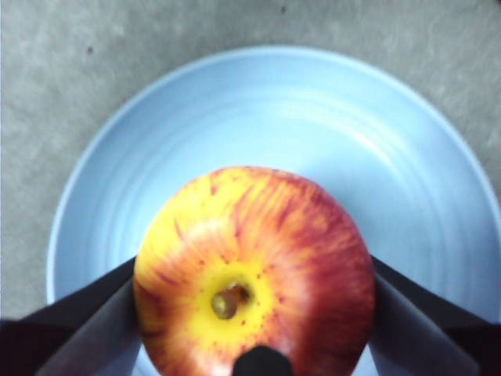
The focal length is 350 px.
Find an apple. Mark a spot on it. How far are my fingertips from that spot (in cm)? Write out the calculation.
Where the fingertips would meet: pixel (256, 255), depth ≈ 13.4 cm
Apple: pixel (253, 258), depth ≈ 8.5 cm
Ahead = object depth - fingertip depth = 8.5 - 13.4 = -4.9 cm
Right of the fingertips ≈ -0.1 cm
Down from the fingertips ≈ -0.8 cm
Total distance = sqrt(ahead^2 + right^2 + down^2) = sqrt((-4.9)^2 + (-0.1)^2 + (-0.8)^2) = 5.0 cm
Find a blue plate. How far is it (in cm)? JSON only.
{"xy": [318, 115], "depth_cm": 19.2}
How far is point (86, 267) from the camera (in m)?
0.17
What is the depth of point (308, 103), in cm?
19.0
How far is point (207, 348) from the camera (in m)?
0.09
